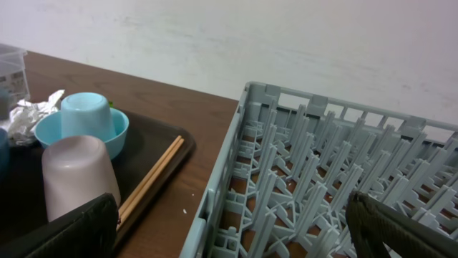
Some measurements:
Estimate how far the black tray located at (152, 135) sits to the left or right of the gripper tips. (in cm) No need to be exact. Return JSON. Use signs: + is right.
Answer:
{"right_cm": -14}
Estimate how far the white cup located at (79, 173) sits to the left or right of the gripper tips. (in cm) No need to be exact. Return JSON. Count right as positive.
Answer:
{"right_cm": -14}
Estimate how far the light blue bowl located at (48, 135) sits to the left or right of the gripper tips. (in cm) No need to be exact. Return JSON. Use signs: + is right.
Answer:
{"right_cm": -24}
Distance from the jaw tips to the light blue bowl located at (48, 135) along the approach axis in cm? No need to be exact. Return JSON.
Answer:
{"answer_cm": 21}
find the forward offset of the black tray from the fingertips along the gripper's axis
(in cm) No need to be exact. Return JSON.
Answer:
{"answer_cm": 30}
